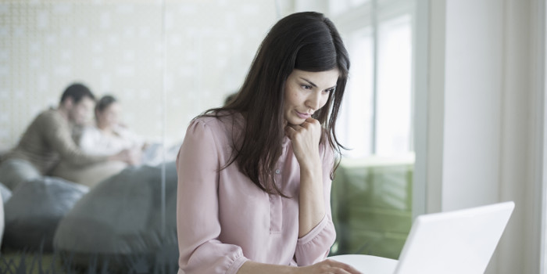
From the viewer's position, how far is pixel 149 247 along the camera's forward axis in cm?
260

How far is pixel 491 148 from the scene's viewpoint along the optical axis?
2.26 metres

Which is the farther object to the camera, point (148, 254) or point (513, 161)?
point (148, 254)

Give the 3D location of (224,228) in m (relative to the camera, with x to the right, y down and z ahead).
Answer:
(-0.12, 0.23, 1.30)

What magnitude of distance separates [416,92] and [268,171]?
141cm

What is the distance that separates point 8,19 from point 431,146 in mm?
2073

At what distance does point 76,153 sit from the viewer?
2.53 m

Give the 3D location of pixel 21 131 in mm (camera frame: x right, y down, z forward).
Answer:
(-1201, -24, 2463)

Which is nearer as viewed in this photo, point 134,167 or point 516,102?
point 516,102

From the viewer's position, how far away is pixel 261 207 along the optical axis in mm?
1312

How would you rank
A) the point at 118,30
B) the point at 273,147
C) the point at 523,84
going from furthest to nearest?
the point at 118,30 → the point at 523,84 → the point at 273,147

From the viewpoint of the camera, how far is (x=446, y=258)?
0.98 meters

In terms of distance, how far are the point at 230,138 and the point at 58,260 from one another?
1635 mm

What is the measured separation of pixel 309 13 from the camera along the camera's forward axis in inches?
50.7

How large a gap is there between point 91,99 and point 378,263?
1.78m

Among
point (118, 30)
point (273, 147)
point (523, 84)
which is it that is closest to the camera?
point (273, 147)

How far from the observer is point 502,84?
2236 millimetres

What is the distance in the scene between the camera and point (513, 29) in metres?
2.17

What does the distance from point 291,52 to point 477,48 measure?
4.30ft

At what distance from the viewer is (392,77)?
2.70 m

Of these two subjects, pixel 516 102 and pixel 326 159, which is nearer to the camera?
pixel 326 159

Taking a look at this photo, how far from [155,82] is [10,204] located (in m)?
0.90

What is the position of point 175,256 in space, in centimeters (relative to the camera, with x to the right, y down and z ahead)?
(-50, 61, 262)
